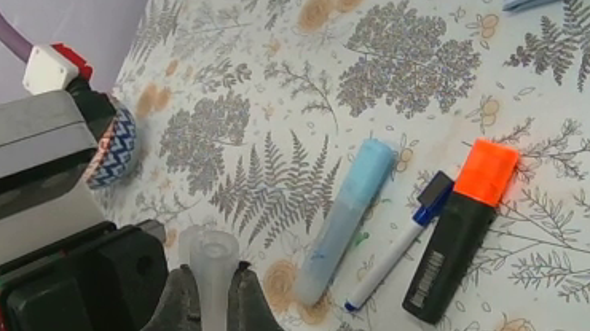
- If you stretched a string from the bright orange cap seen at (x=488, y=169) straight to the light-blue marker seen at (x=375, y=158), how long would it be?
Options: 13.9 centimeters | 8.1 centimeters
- 8.1 centimeters
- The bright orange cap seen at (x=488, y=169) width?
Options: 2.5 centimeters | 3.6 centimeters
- 2.5 centimeters
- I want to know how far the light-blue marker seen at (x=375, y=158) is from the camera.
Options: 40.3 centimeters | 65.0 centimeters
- 40.3 centimeters
